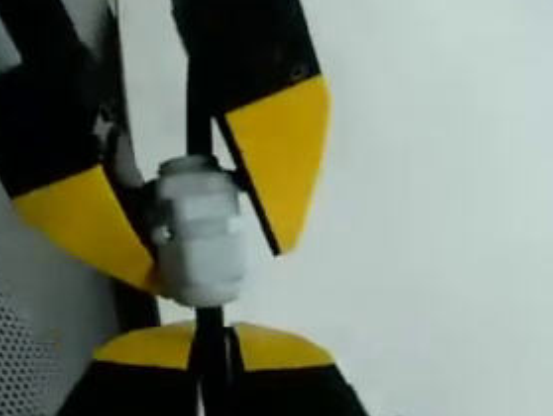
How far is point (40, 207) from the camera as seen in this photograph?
6.8 cm

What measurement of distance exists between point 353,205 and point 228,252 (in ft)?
0.671

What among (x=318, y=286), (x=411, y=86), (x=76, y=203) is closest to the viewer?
(x=76, y=203)

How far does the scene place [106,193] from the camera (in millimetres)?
70

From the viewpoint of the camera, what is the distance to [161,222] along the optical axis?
7.7 cm

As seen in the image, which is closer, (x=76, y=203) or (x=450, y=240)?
(x=76, y=203)

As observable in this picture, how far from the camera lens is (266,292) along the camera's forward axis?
23.0 cm

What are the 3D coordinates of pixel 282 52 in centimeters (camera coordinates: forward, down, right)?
(6.6, -2.5, 0.1)

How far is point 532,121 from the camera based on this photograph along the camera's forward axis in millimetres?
404

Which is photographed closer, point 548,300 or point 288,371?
point 288,371

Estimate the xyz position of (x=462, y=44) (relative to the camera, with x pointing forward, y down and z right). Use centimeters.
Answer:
(41.6, -17.5, 21.7)

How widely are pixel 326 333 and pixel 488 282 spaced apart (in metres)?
0.145

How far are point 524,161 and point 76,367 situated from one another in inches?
16.19

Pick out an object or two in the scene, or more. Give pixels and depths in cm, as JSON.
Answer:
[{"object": "gland", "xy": [195, 226], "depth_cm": 7.5}]

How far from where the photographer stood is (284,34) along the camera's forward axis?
6.4 cm

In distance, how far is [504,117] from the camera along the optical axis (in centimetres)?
38.5

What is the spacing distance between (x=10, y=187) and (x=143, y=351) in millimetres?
46

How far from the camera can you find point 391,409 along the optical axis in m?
0.226
